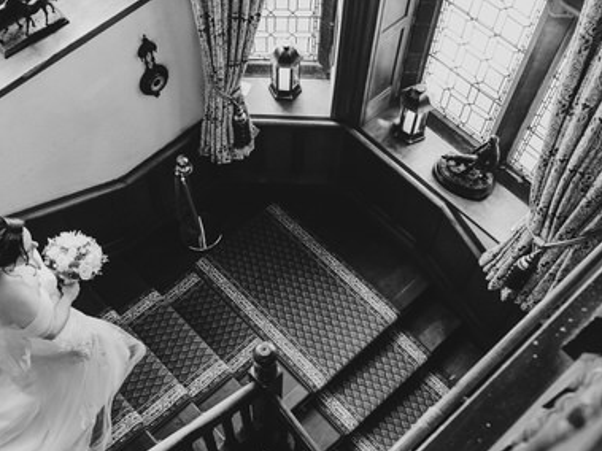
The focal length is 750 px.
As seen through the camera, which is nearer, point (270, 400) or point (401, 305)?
point (270, 400)

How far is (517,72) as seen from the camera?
12.5ft

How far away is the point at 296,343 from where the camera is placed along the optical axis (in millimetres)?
4297

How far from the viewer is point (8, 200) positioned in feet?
12.0

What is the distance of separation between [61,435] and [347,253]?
7.07 feet

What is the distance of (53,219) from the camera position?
154 inches

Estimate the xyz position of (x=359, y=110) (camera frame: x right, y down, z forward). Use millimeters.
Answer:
(304, -630, 4286)

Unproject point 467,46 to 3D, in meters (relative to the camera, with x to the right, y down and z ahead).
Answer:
(0.81, -0.89, 3.99)

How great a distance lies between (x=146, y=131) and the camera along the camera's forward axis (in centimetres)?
415

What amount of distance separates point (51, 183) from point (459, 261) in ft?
7.45

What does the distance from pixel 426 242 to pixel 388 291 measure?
1.19 feet

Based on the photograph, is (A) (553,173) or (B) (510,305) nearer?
(A) (553,173)

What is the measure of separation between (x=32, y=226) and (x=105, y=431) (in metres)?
1.18

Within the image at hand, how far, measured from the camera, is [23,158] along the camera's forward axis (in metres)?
3.59

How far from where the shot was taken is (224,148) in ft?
13.9

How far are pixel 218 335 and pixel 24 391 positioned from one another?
1304 millimetres

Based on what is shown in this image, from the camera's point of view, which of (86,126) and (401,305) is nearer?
(86,126)

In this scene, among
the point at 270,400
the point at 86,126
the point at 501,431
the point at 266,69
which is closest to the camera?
the point at 501,431

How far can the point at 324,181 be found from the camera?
4.82m

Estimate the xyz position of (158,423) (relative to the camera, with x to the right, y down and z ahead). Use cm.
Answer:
(-72, 98, 363)

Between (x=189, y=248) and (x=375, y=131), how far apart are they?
1300 millimetres

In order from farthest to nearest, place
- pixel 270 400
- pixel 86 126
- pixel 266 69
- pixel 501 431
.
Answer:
pixel 266 69, pixel 86 126, pixel 270 400, pixel 501 431

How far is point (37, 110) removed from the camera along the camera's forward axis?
347 centimetres
